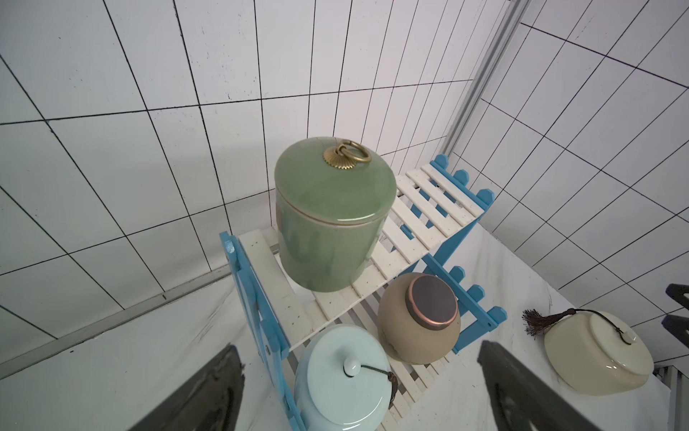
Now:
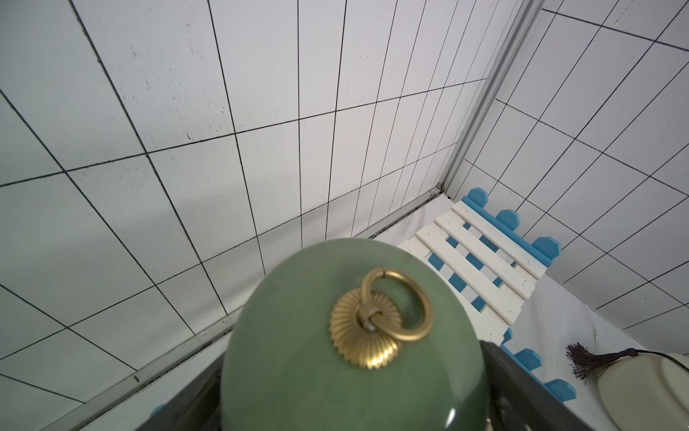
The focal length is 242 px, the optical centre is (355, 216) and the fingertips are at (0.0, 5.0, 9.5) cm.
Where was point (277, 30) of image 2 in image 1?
[298, 24]
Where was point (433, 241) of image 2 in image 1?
[402, 185]
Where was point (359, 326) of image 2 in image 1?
[336, 154]
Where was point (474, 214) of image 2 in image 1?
[436, 172]
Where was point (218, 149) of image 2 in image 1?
[247, 110]
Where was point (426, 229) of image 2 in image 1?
[399, 178]
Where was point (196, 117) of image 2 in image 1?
[236, 82]
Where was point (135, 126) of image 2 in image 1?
[195, 84]
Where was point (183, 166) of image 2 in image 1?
[222, 119]
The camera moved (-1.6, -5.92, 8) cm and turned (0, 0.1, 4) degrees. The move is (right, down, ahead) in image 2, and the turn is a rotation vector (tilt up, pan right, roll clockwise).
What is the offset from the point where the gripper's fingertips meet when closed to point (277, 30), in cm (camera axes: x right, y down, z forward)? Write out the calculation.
Match in image 1: (298, 24)
Lens distortion: small
With the camera's turn undone = (298, 24) rotated by (0, -0.1, -4) degrees = (284, 28)
Shift in x = 284 - 277 = 7 px, too small to triangulate
Depth ≈ 20.7 cm
Right of the camera ≈ -6.7 cm
Down from the camera ≈ -14.9 cm
From the fingertips = (right, down, depth) - fingertips = (-6.7, -14.9, 20.7) - (0.0, 5.0, 9.5) = (-6.7, -19.9, 11.2) cm
Would the fingertips close on that exact spot? no
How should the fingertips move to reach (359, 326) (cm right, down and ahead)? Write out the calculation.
Match in image 1: (336, 154)
Lens distortion: small, but non-square pixels can throw off triangulation
Depth ≈ 6.7 cm
Right of the camera ≈ 0.1 cm
Down from the camera ≈ 2.9 cm
From the fingertips = (right, down, depth) - fingertips = (0.1, 2.9, 6.7) - (0.0, 5.0, 9.5) = (0.1, -2.1, -2.8) cm
Would the fingertips close on that exact spot? no
